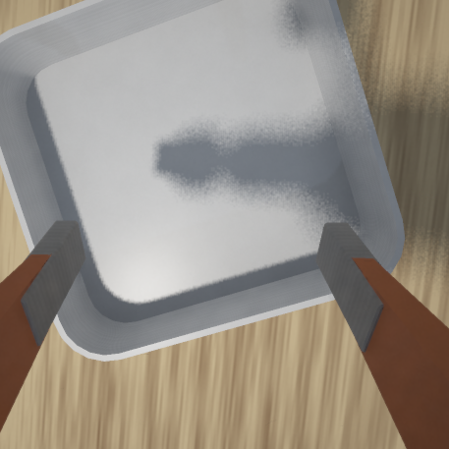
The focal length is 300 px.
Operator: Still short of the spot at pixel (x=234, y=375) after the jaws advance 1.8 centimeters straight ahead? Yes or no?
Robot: Yes.
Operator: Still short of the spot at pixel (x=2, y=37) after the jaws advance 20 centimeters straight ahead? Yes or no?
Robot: No.
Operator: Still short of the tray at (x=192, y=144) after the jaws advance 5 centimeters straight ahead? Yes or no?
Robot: Yes.
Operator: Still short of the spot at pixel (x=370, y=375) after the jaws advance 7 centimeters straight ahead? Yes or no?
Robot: No.
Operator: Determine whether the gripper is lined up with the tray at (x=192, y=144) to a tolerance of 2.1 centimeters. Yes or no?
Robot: Yes.
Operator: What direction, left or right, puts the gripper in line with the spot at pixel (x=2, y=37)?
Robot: Left, that's it.
